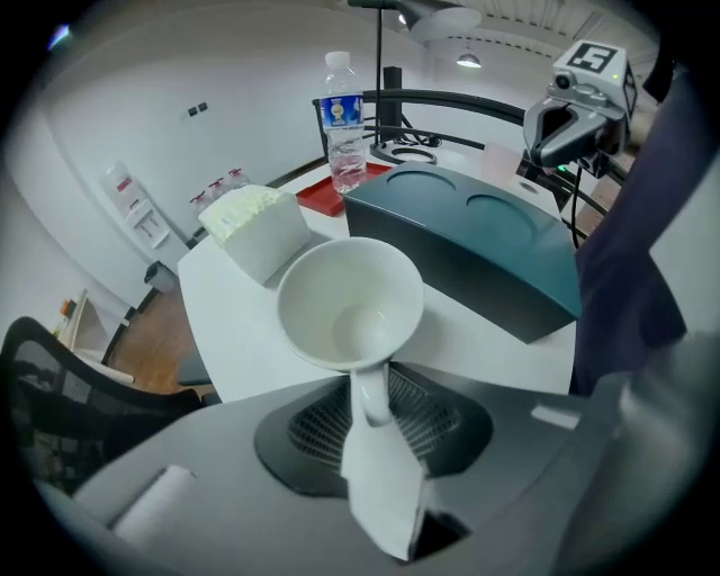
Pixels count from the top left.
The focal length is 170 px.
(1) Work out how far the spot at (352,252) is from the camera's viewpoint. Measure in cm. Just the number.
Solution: 12.9
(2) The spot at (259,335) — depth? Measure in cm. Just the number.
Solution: 15.6
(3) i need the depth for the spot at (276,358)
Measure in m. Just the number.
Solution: 0.143
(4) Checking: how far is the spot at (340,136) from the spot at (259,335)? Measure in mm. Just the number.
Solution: 287
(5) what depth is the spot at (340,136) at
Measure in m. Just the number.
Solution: 0.205
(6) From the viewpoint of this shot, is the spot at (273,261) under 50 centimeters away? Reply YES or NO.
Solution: YES
